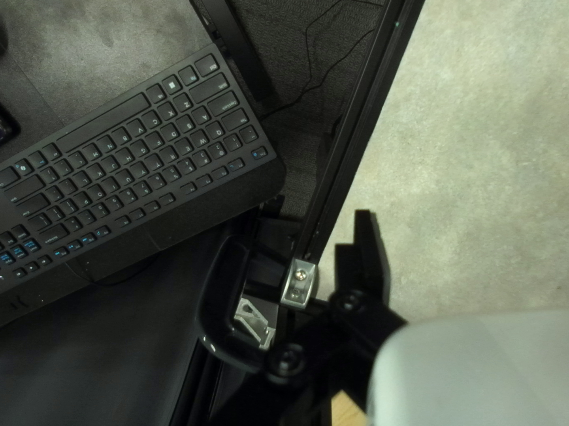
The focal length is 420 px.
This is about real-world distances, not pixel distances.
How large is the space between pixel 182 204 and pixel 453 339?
1.442ft

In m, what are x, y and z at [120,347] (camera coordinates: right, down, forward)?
(-0.279, 0.231, 0.750)

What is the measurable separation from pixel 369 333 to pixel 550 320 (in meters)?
0.037

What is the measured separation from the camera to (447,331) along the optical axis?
7.5 cm

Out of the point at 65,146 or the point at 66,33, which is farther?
the point at 65,146

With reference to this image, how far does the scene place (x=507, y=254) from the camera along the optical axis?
30.7cm

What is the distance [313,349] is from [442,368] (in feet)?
0.120

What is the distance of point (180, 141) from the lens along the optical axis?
45.2 centimetres

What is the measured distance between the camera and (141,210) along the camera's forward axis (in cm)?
48.7

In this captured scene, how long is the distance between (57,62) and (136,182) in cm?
13.8

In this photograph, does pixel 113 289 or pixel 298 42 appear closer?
pixel 113 289

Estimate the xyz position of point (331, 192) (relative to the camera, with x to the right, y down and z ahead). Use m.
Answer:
(0.033, -0.014, 0.294)

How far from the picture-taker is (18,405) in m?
0.640

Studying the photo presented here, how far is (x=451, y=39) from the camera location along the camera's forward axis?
0.808 ft

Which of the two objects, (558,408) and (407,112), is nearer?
(558,408)

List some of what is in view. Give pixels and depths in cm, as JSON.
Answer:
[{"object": "black handle", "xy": [214, 307], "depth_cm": 35.1}, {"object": "keyboard", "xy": [123, 150], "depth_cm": 46.2}]

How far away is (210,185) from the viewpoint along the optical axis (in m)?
0.469

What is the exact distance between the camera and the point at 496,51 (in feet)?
0.811
